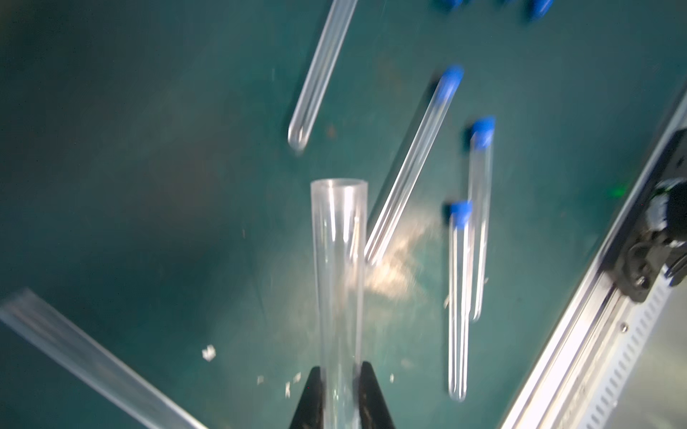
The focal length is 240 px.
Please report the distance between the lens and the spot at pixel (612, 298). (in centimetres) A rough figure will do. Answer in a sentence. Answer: Seen from the camera, the spot at pixel (612, 298) lies at a depth of 27 cm.
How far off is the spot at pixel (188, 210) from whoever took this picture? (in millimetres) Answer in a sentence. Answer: Relative to the camera, the spot at pixel (188, 210) sits at a depth of 153 mm.
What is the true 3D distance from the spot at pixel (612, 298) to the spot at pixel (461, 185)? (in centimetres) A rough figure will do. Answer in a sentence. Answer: Between the spot at pixel (612, 298) and the spot at pixel (461, 185), the distance is 23 cm.
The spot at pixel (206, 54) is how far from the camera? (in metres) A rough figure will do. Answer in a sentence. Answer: Relative to the camera, the spot at pixel (206, 54) sits at a depth of 0.15 m.
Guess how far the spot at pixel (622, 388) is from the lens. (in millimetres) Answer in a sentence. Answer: The distance from the camera to the spot at pixel (622, 388) is 276 mm.
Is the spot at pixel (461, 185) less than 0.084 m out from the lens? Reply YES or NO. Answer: NO
